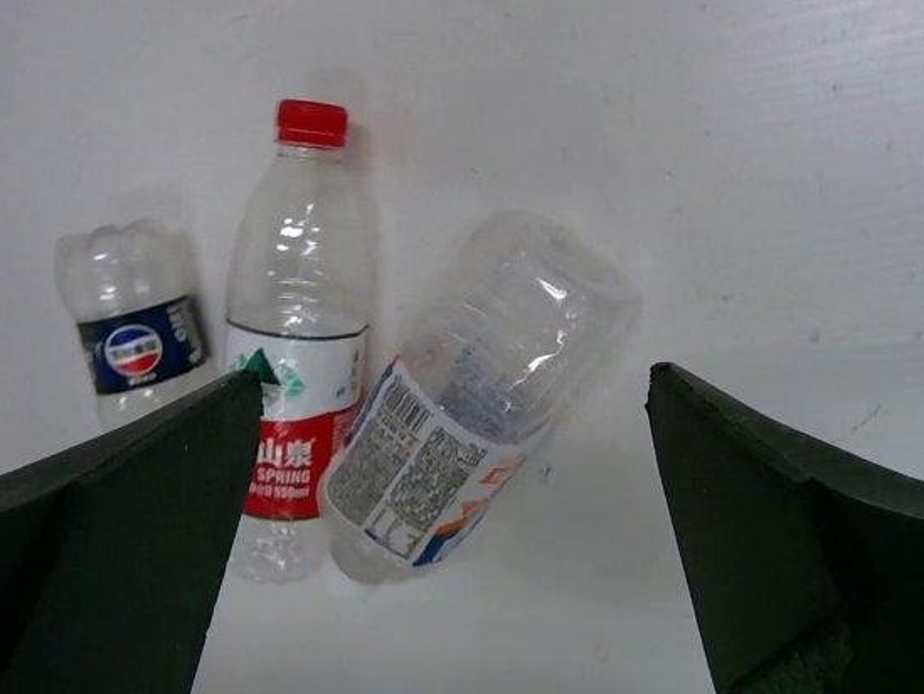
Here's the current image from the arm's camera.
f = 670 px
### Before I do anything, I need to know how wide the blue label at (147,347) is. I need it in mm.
Around 38 mm, I'd say.

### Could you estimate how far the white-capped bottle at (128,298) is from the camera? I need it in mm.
345 mm.

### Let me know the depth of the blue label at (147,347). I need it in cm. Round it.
Roughly 35 cm from the viewpoint.

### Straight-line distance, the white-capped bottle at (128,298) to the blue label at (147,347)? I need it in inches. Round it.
roughly 1 in

